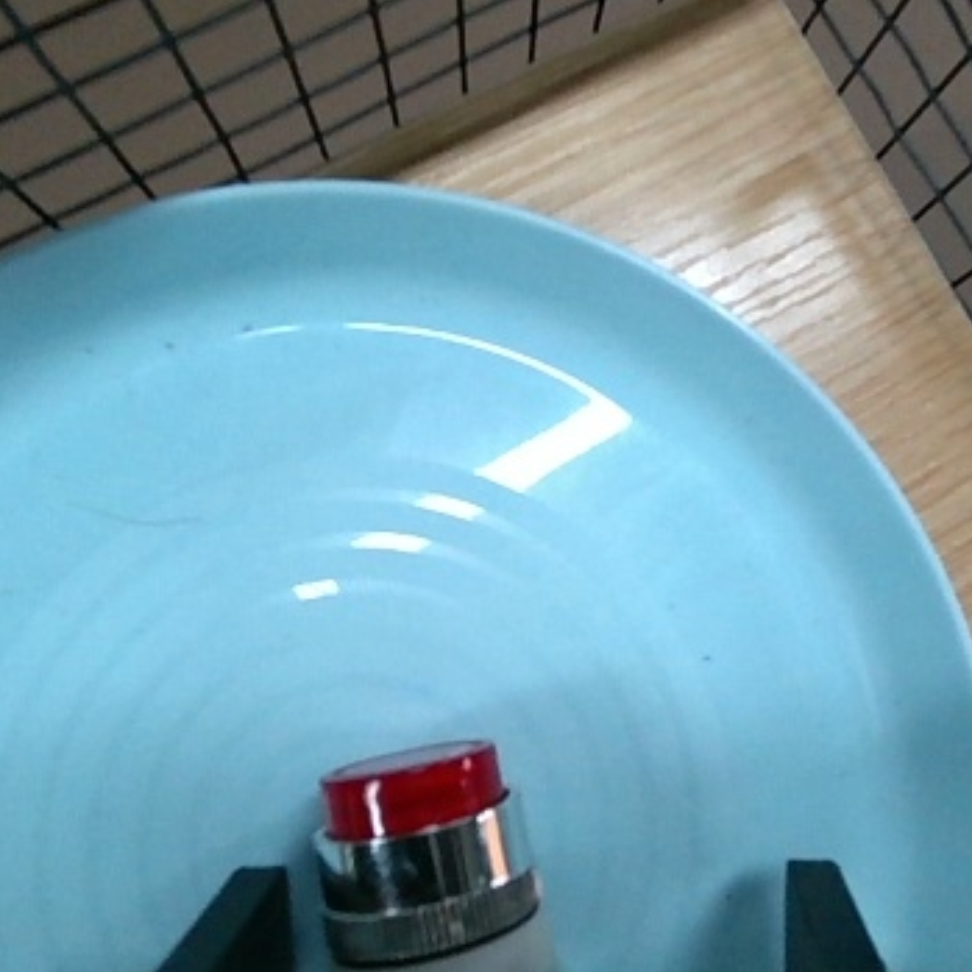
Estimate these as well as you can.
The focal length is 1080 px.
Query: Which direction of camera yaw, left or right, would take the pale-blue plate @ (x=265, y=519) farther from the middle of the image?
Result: Right.
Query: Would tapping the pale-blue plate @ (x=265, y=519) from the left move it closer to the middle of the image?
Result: Yes.
